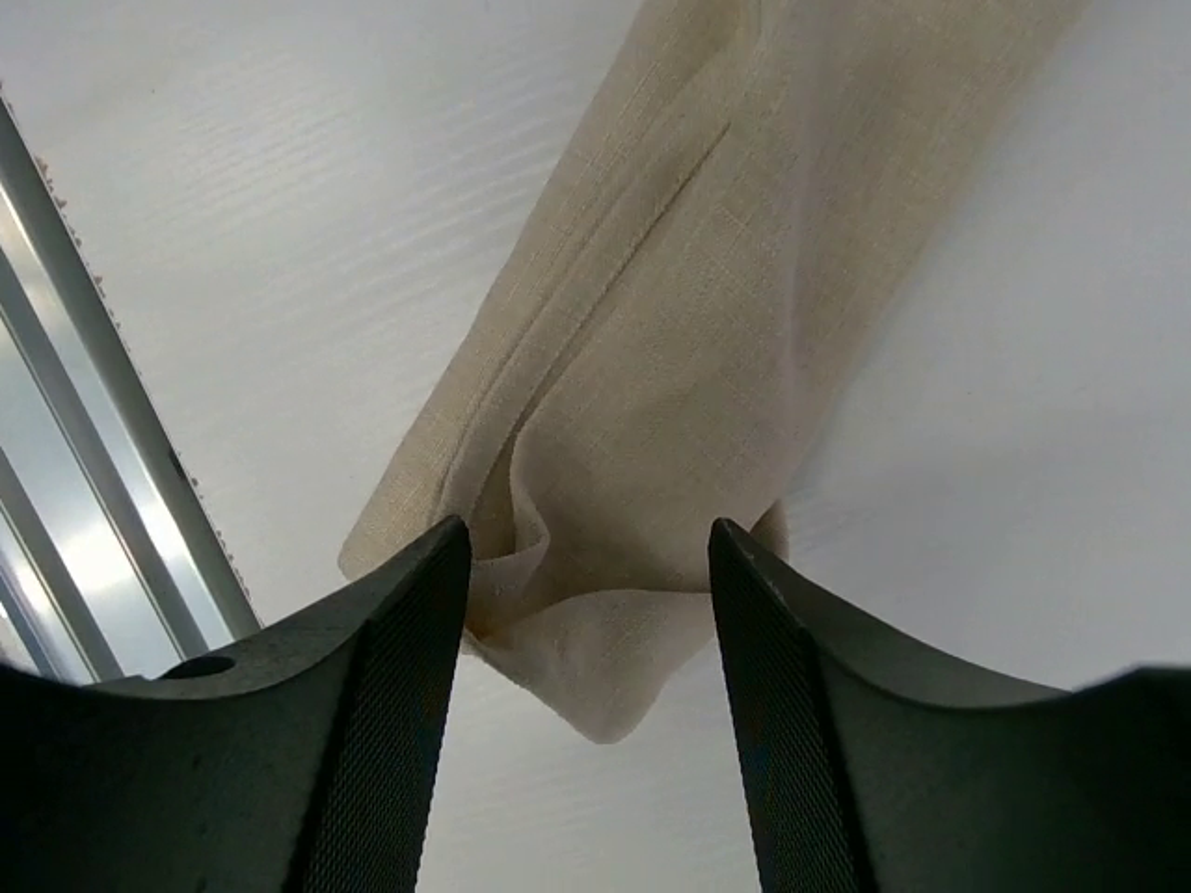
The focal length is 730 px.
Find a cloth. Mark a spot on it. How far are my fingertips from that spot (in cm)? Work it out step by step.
Where the fingertips would meet: at (584, 533), depth ~ 14.9 cm
Cloth: at (708, 317), depth ~ 16.1 cm
Forward = object depth - fingertip depth = 16.1 - 14.9 = 1.2 cm
Right of the fingertips ~ 2.7 cm
Down from the fingertips ~ -4.6 cm
Distance = sqrt(forward**2 + right**2 + down**2) = sqrt(1.2**2 + 2.7**2 + (-4.6)**2) = 5.5 cm
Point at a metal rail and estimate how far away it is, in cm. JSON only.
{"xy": [75, 410], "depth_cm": 20.4}
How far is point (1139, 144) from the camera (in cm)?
17.1
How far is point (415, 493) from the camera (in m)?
0.18
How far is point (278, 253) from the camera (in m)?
0.19
